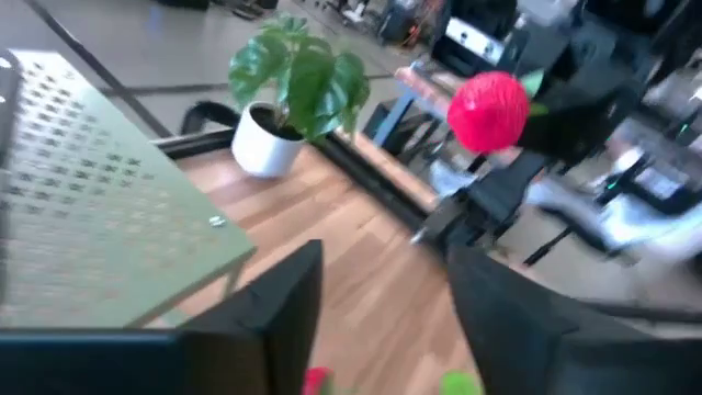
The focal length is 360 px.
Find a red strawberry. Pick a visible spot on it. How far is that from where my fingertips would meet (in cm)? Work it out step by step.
Where the fingertips would meet: at (386, 262), depth ≈ 11.0 cm
Red strawberry: at (488, 109), depth ≈ 13.3 cm
Forward = object depth − fingertip depth = 13.3 − 11.0 = 2.3 cm
Right of the fingertips ≈ 4.1 cm
Down from the fingertips ≈ -5.3 cm
Straight-line distance = √(forward² + right² + down²) = √(2.3² + 4.1² + (-5.3)²) = 7.1 cm
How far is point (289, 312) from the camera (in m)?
0.065
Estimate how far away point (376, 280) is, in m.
0.497
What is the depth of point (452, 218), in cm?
64.3
